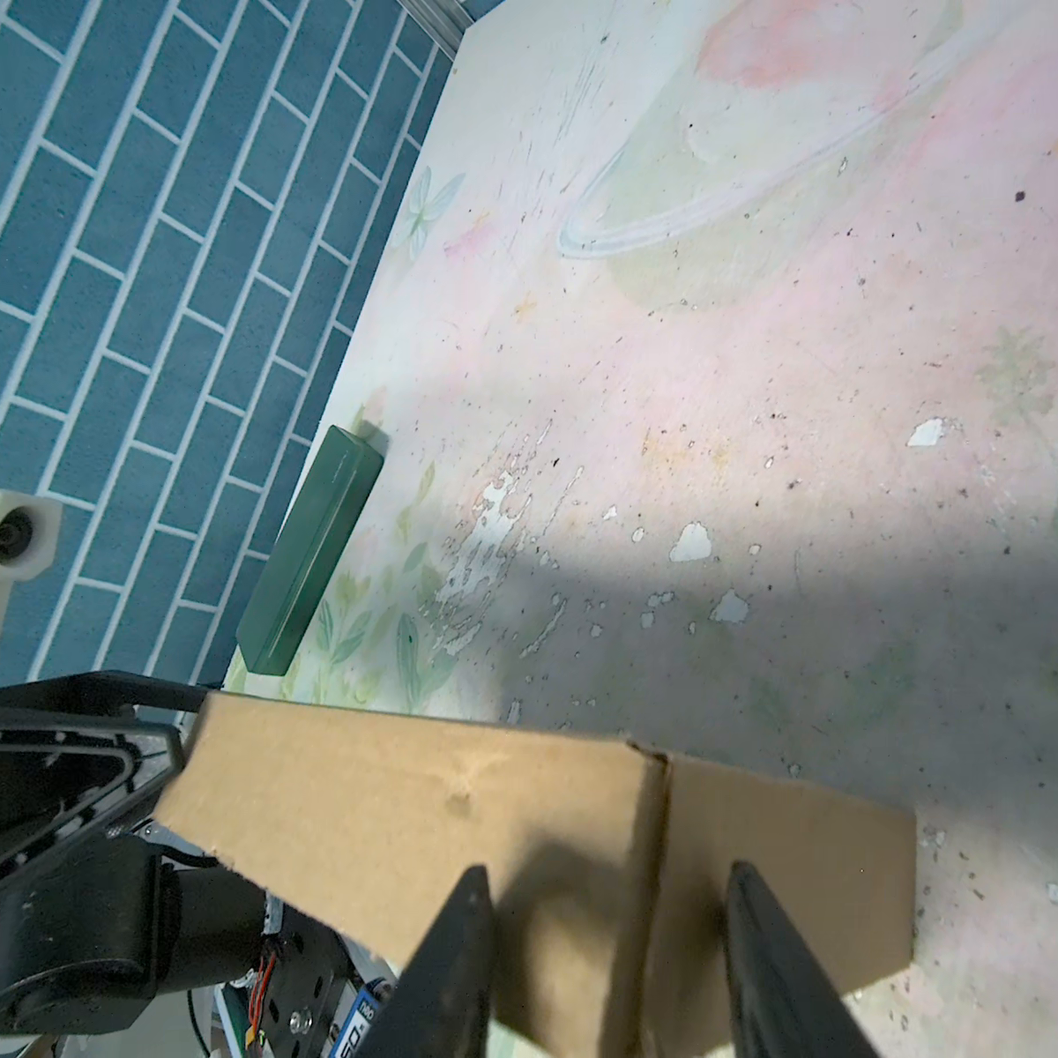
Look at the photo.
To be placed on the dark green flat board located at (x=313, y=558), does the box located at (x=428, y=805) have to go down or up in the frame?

Up.

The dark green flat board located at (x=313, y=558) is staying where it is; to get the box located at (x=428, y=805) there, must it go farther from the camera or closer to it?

Farther.

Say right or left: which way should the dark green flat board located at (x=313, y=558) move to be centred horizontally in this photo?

Right.

